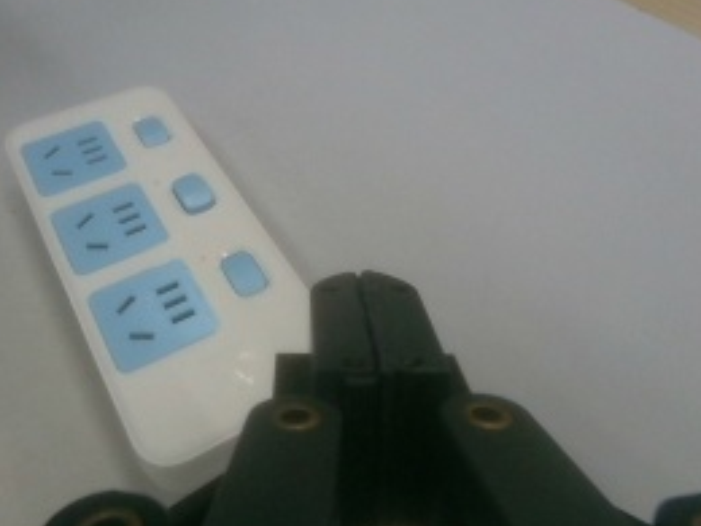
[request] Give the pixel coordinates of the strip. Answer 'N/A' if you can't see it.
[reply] (144, 281)
